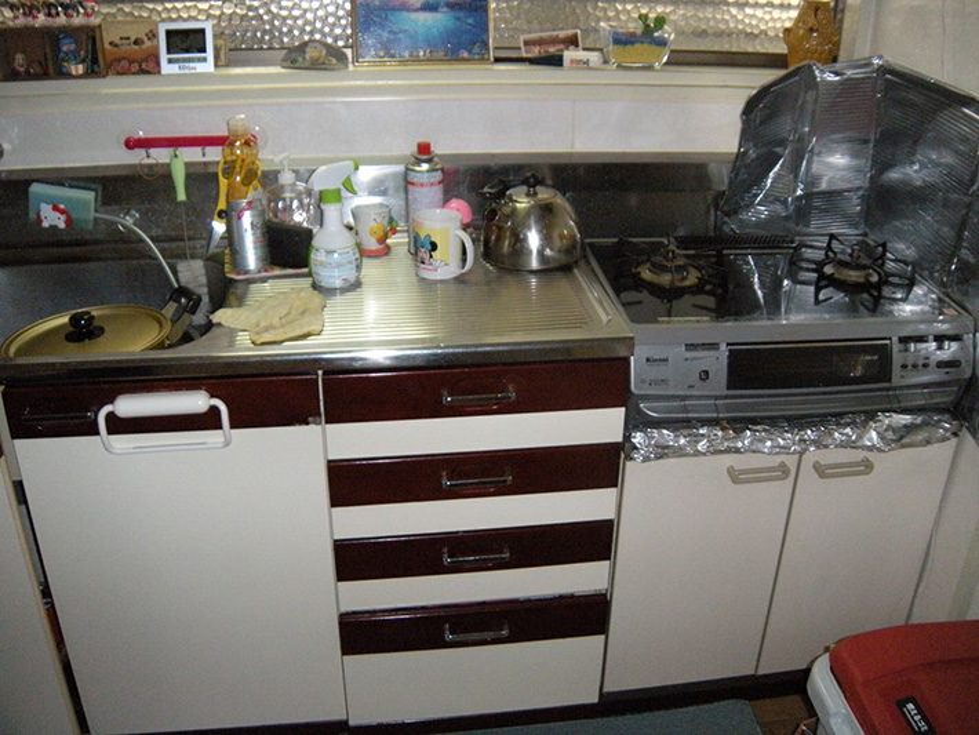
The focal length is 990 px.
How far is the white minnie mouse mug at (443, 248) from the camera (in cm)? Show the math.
Edges: (442, 208), (442, 280)
Physical size ≈ 12.7 cm
Apparent size = 280 − 208 = 72 px
Depth = focal length × physical size / apparent size = 990 × 12.7 / 72 = 174.6 cm
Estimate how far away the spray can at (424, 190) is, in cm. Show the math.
Edges: (412, 153), (412, 252)
Physical size ≈ 17.9 cm
Apparent size = 252 − 153 = 99 px
Depth = focal length × physical size / apparent size = 990 × 17.9 / 99 = 179.0 cm
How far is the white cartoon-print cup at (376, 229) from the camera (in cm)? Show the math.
Edges: (373, 202), (373, 257)
Physical size ≈ 10.0 cm
Apparent size = 257 − 202 = 55 px
Depth = focal length × physical size / apparent size = 990 × 10.0 / 55 = 180.0 cm
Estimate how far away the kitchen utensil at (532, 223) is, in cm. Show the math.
Edges: (481, 238), (583, 238)
Physical size ≈ 18.5 cm
Apparent size = 583 − 481 = 102 px
Depth = focal length × physical size / apparent size = 990 × 18.5 / 102 = 179.6 cm
